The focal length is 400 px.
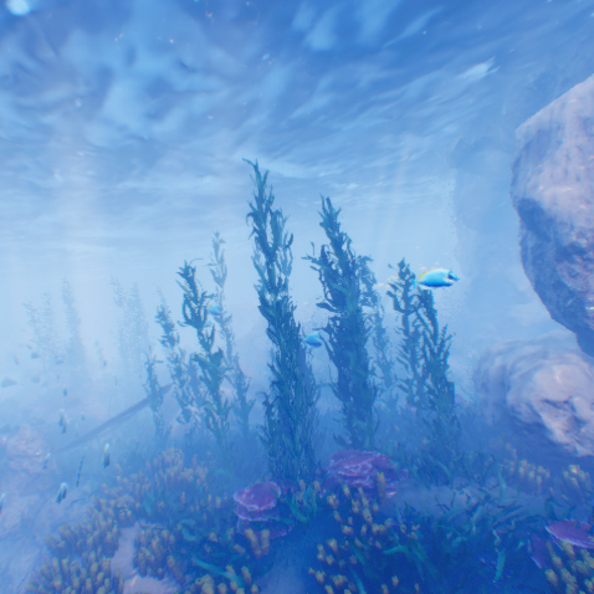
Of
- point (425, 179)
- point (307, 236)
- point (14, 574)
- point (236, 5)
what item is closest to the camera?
point (236, 5)

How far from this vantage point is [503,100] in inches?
659

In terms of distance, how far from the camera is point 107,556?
28.5ft

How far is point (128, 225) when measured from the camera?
31.3m

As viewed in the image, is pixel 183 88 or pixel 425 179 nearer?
pixel 183 88

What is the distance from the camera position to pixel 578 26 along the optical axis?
12603mm

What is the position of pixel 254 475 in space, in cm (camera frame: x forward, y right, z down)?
(1199, -130, 541)

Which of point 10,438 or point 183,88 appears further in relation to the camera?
point 10,438

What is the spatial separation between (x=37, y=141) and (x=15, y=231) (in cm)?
1662

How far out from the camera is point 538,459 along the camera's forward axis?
31.0ft

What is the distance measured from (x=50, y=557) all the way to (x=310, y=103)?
16.5 meters

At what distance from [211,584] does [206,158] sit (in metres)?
17.3

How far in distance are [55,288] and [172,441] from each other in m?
74.4

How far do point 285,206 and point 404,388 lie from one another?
78.1 feet

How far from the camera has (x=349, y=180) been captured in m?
27.4

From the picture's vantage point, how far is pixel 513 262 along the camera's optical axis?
26.4m

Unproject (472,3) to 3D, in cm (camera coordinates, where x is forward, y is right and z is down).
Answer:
(1074, 470, -785)

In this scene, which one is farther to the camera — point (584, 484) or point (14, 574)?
point (14, 574)

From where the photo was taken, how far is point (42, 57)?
1043 cm

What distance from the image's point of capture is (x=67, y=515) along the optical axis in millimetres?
12474

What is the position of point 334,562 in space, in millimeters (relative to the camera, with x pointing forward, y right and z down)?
(7165, 689, 4824)

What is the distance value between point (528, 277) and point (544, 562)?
7.48 m

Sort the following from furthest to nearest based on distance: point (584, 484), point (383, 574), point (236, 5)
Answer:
point (236, 5)
point (584, 484)
point (383, 574)
